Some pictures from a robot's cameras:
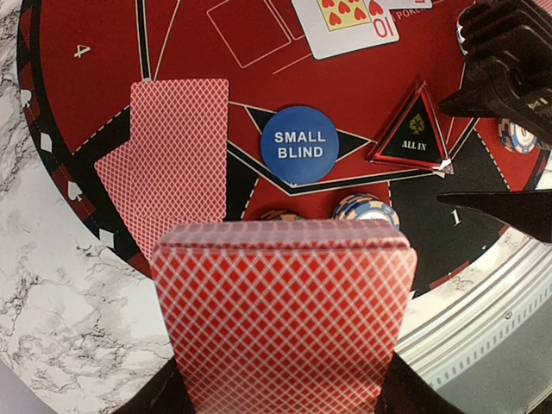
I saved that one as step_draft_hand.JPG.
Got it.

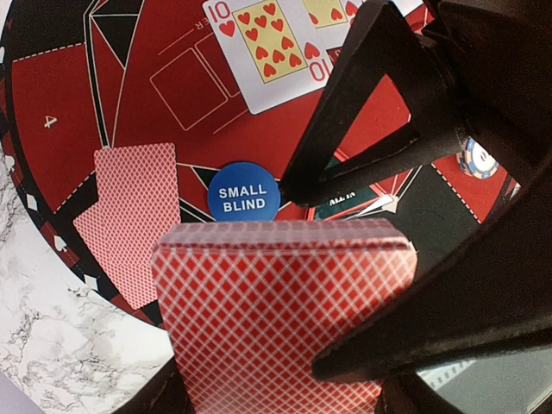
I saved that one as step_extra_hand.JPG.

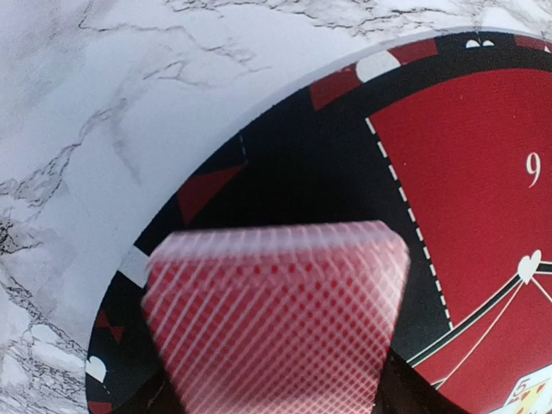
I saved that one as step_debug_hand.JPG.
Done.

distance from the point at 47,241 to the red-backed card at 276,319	86 mm
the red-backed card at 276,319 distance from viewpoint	67 mm
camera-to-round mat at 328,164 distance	80 mm
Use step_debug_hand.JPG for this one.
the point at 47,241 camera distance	82 mm
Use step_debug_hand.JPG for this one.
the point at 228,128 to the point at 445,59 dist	72 mm
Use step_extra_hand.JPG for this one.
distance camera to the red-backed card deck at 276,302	65 mm
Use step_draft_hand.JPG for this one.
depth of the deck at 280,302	65 mm
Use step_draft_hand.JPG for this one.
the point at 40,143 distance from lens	157 mm
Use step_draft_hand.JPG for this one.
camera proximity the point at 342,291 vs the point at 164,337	The point at 342,291
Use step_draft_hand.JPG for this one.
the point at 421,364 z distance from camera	258 mm
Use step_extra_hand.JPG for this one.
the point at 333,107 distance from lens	89 mm
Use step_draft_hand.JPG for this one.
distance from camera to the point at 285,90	167 mm
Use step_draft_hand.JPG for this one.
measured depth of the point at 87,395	233 mm
